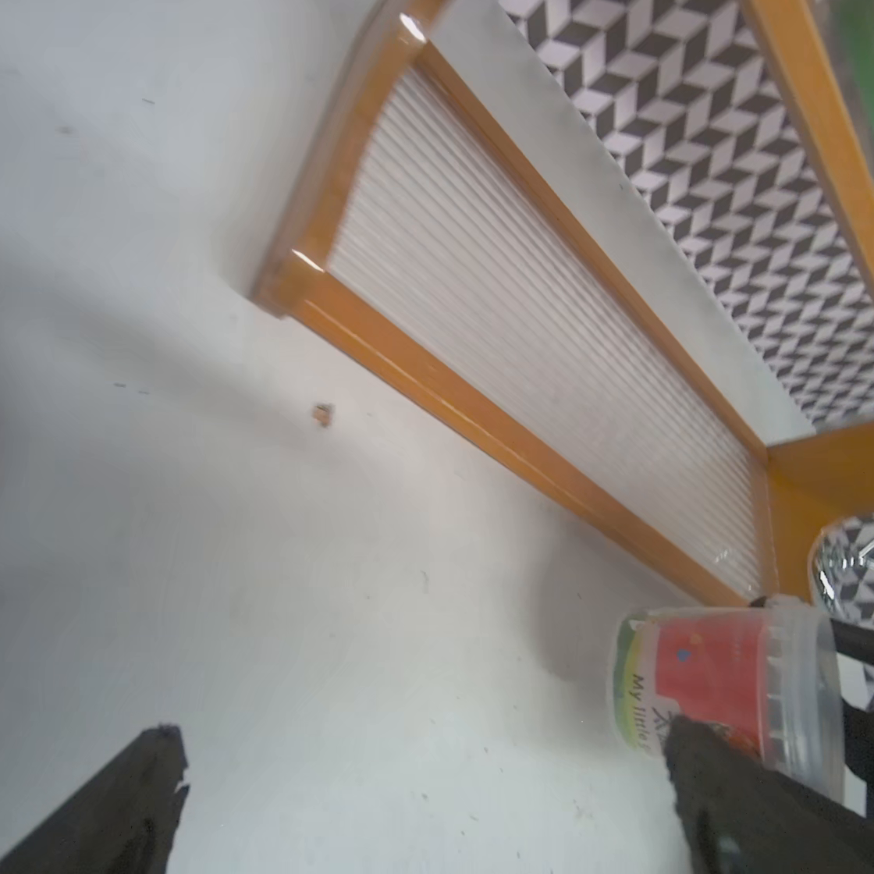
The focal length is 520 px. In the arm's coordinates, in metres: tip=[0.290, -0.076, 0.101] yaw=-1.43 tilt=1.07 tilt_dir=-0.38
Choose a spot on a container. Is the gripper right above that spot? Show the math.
Container: at (737, 667)
Going straight down, the gripper lands at: (209, 713)
Offset right in the image: about 0.143 m
Offset up in the image: about 0.011 m
Image right, in the arm's axes = (cos(yaw), sin(yaw)) = (cos(-1.43), sin(-1.43)) = (0.140, -0.990)
Image up, in the arm's axes = (-sin(yaw), cos(yaw)) = (0.990, 0.140)
Move = offset right * image right + offset up * image up = 0.143 * (0.140, -0.990) + 0.011 * (0.990, 0.140) = (0.031, -0.140) m
Target = tip + move = (0.290, -0.076) + (0.031, -0.140) = (0.321, -0.216) m
Distance to move = sqrt(0.031^2 + (-0.140)^2) = 0.143 m
Lined up (within 0.02 m)? 0.143 >= 0.02, so no
